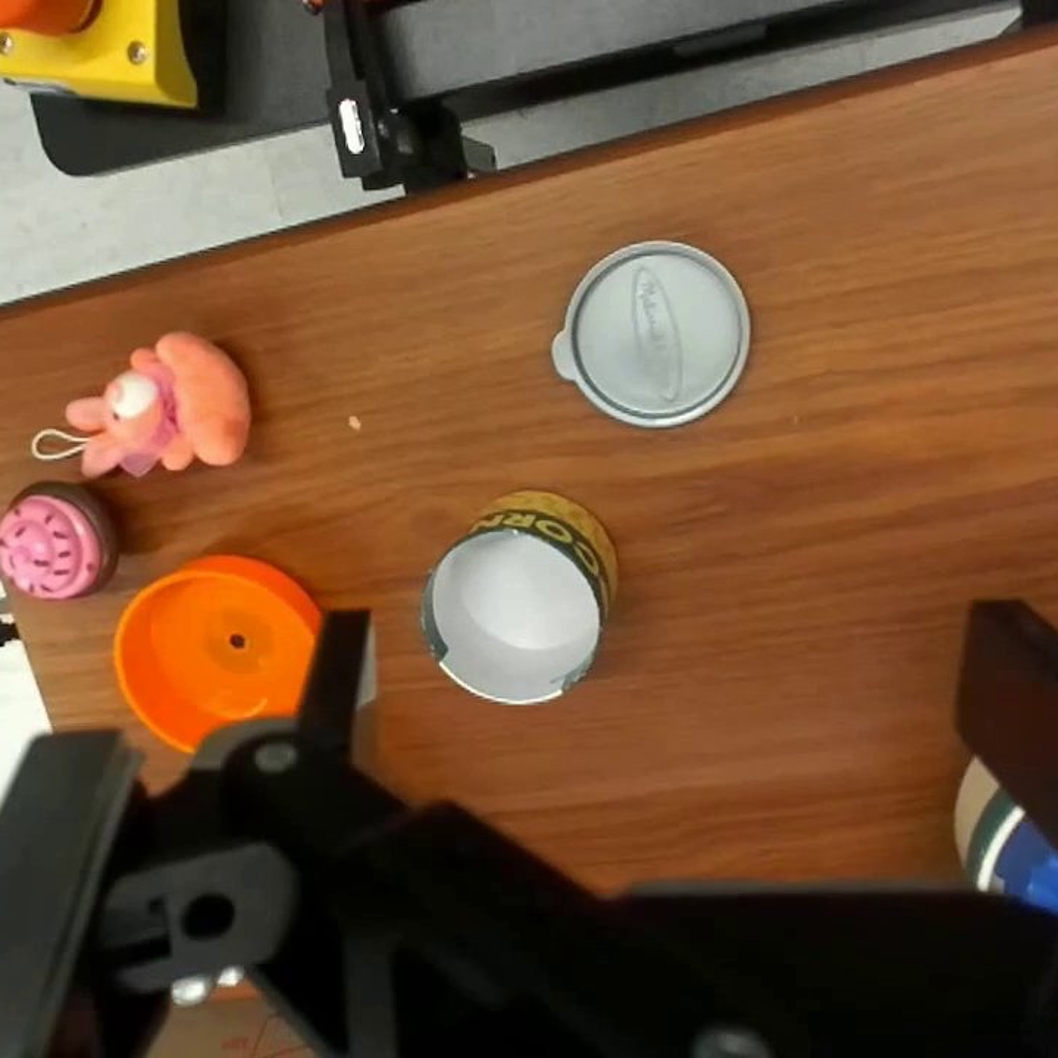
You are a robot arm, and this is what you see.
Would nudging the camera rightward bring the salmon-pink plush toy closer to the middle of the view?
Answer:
no
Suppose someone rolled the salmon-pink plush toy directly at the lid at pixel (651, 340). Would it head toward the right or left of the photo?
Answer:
right
